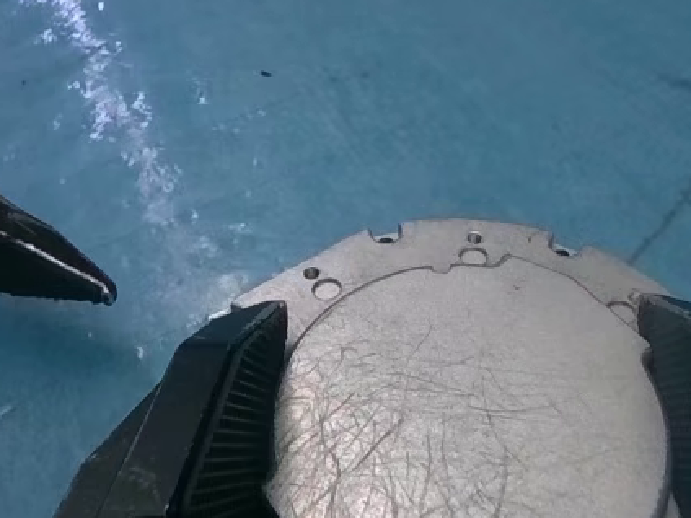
Operator: What's the z-distance of the surface at <600, 12> from the camera? Roughly is fine. Tell me briefly.
Robot: About 0.25 meters from the camera.
Operator: I want to know how far the surface at <66, 445> is from the camera. Roughly is fine. Tell me briefly.
Robot: 0.14 meters from the camera.
Operator: camera to the surface at <624, 134> distance pls
Roughly is fine. Tell me briefly.
Robot: Close to 0.19 meters.
Operator: How far does the surface at <548, 442> lie from the point of view of this shot? Roughly is fine. Tell me briefly.
Robot: About 0.09 meters.
Operator: Find the depth of the surface at <272, 131>. Roughly is fine. Tell me briefly.
Robot: Approximately 0.21 meters.
Operator: does the surface at <207, 411> sit further than 0.1 meters away from the lens
Answer yes or no.
Robot: No.
Operator: How much distance separates the camera from the surface at <312, 206>? Roughly is fine. Tell me briefly.
Robot: 0.19 meters, roughly.
